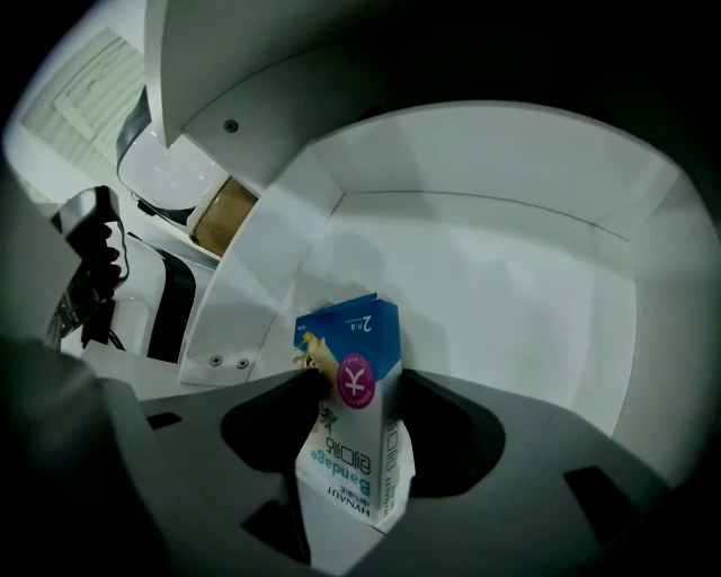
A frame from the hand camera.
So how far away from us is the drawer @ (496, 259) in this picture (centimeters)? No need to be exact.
Somewhere near 10 cm.
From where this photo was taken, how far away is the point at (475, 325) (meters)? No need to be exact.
Roughly 0.10 m.
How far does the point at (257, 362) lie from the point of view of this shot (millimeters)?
It's roughly 176 mm from the lens.
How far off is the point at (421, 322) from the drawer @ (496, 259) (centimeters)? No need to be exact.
Approximately 7 cm.
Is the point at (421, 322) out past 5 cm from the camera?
yep
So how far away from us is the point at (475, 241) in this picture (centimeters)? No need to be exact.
The depth is 11 cm.
